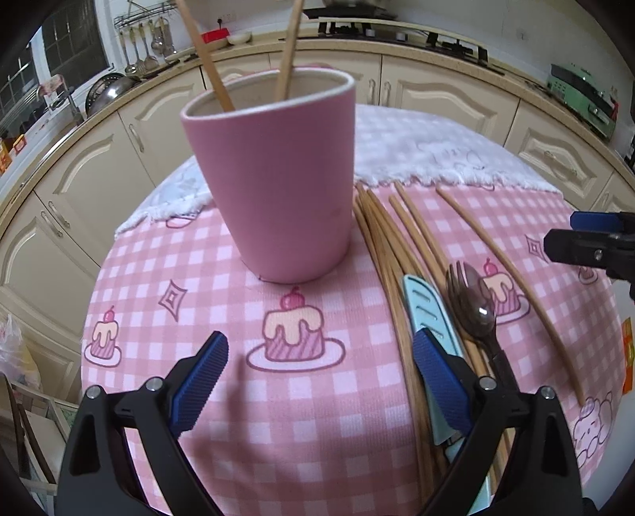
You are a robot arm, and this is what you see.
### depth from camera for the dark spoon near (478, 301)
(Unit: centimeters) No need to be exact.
12 centimetres

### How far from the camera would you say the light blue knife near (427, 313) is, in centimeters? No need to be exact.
13 centimetres

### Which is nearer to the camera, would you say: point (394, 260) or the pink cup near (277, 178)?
The pink cup near (277, 178)

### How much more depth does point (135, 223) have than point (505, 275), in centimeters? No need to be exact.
5 centimetres

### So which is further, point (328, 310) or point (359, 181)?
Point (359, 181)

